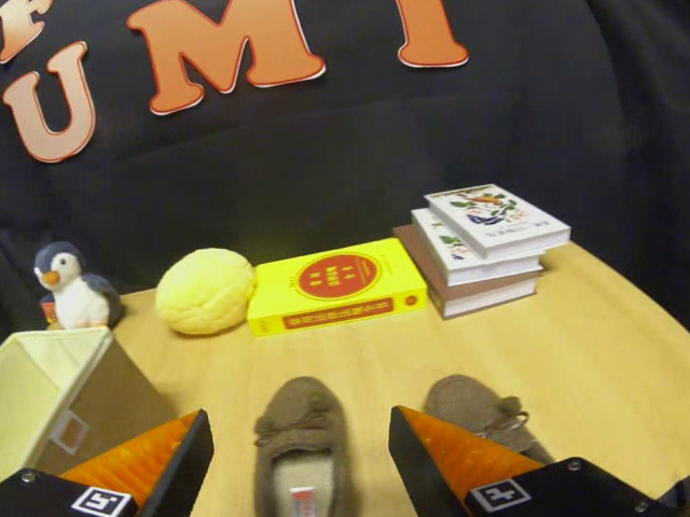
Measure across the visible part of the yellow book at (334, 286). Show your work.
Real span ~ 24.9 cm
Edges: (249, 302), (416, 271)
Apparent span = sqrt((416 - 249)**2 + (302 - 271)**2) = 170 px
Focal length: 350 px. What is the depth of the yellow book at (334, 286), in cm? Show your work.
Distance = focal length * real span / apparent span = 350 * 24.9 / 170 = 51.3 cm
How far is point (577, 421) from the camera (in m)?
0.231
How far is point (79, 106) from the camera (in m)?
0.580
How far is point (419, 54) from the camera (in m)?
0.534
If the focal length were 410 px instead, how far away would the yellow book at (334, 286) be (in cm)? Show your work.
Distance = focal length * real span / apparent span = 410 * 24.9 / 170 = 60.1 cm
